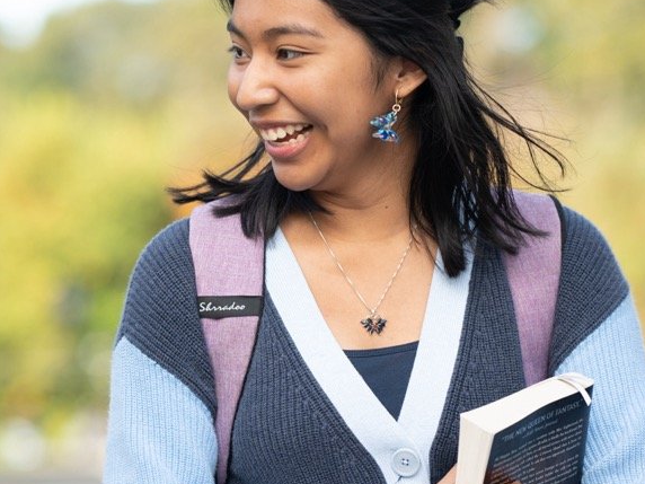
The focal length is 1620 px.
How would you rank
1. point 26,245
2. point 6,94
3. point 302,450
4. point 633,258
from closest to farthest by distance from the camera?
point 302,450 < point 633,258 < point 26,245 < point 6,94

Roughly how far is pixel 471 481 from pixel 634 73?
28578mm

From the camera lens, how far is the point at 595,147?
28.5 m

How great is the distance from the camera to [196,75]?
38.1 m

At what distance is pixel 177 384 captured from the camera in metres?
2.93

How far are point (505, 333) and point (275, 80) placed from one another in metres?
0.63

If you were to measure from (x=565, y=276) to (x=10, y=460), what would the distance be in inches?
960

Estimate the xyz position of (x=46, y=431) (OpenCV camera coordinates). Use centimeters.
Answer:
(-493, 339, 2869)

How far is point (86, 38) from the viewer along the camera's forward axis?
2756 inches

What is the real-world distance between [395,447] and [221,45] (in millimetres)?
31493

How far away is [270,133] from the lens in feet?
9.97

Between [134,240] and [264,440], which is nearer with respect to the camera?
[264,440]

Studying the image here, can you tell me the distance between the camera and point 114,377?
2.99 meters

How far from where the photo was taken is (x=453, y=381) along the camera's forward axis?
294 cm

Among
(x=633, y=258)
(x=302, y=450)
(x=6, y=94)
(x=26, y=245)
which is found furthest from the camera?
(x=6, y=94)

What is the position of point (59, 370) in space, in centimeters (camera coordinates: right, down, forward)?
(-482, 235, 2937)

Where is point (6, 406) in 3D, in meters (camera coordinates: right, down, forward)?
(-5.87, 3.06, 29.78)

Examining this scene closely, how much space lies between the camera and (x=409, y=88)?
316 cm

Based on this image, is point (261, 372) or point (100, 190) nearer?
point (261, 372)

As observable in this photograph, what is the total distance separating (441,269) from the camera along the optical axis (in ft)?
10.2

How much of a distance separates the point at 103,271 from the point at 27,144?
10.4ft

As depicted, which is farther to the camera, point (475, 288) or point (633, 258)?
point (633, 258)

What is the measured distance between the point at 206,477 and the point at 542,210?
0.85 metres
